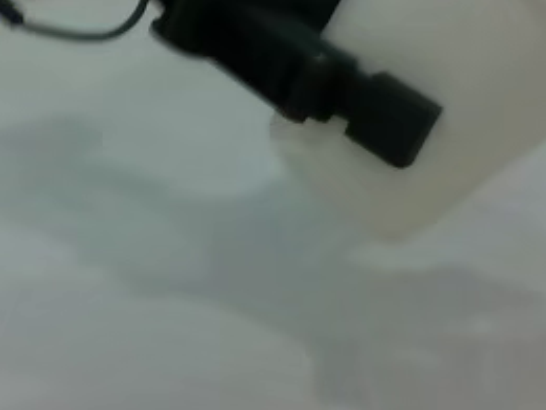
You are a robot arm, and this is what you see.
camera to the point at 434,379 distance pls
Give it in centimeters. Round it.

41 cm

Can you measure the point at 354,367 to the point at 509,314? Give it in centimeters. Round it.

6 cm

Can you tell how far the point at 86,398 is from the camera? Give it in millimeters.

415 mm

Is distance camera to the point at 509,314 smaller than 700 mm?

yes

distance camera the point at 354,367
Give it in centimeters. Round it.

42 cm

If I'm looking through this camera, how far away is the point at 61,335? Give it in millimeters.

450 mm

